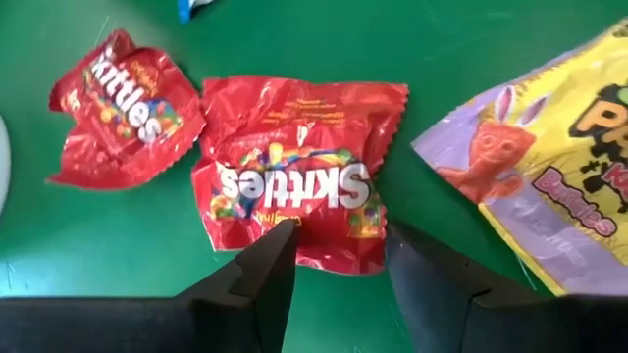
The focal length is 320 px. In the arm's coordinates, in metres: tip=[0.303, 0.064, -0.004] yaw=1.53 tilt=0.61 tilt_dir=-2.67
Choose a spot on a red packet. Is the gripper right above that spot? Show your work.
Red packet: pixel (334, 249)
Spot straight below the gripper: (345, 234)
Offset right in the picture ≈ -0.004 m
Offset up in the picture ≈ -0.004 m
Picture right, in the arm's axes = (cos(yaw), sin(yaw)) = (cos(1.53), sin(1.53)) = (0.041, 0.999)
Picture up, in the arm's axes = (-sin(yaw), cos(yaw)) = (-0.999, 0.041)
Move = offset right × picture right + offset up × picture up = -0.004 × (0.041, 0.999) + (-0.004) × (-0.999, 0.041) = (0.004, -0.004) m
Target = tip + move = (0.303, 0.064) + (0.004, -0.004) = (0.307, 0.060) m
Distance to move = √(0.004² + (-0.004)²) = 0.006 m
Lined up (within 0.02 m)? 0.006 < 0.02, so yes
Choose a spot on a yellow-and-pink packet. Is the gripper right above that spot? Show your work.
Yellow-and-pink packet: pixel (550, 168)
Spot straight below the gripper: (345, 234)
Offset right in the picture ≈ 0.061 m
Offset up in the picture ≈ 0.019 m
Picture right, in the arm's axes = (cos(yaw), sin(yaw)) = (cos(1.53), sin(1.53)) = (0.041, 0.999)
Picture up, in the arm's axes = (-sin(yaw), cos(yaw)) = (-0.999, 0.041)
Move = offset right × picture right + offset up × picture up = 0.061 × (0.041, 0.999) + 0.019 × (-0.999, 0.041) = (-0.016, 0.062) m
Target = tip + move = (0.303, 0.064) + (-0.016, 0.062) = (0.287, 0.126) m
Distance to move = √((-0.016)² + 0.062²) = 0.064 m
Lined up (within 0.02 m)? 0.064 ≥ 0.02, so no
